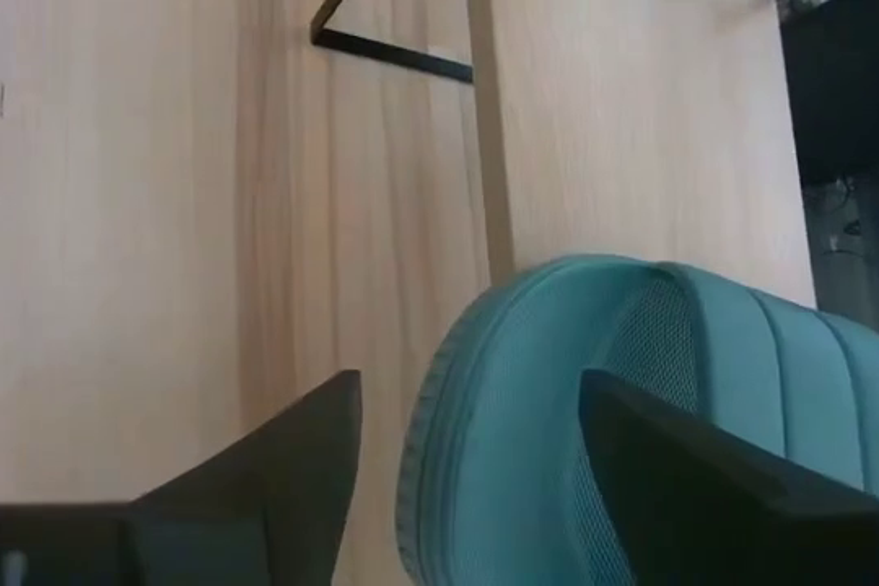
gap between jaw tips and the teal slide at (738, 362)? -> 6.1 cm
